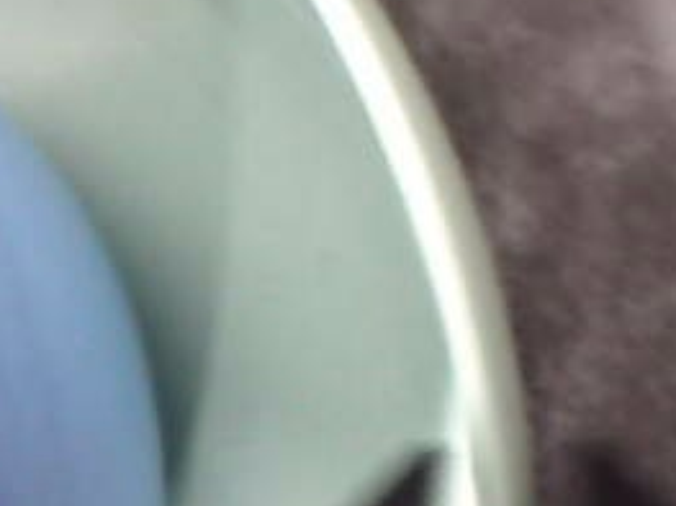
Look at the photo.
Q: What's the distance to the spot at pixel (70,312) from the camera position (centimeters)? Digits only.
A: 13.0
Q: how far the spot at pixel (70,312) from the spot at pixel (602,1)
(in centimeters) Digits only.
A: 6.6
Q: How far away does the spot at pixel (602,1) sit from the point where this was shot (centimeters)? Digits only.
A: 11.9
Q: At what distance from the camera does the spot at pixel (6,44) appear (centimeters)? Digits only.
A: 16.6
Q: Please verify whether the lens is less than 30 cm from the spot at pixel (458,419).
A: yep
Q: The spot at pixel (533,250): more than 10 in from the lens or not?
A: nope
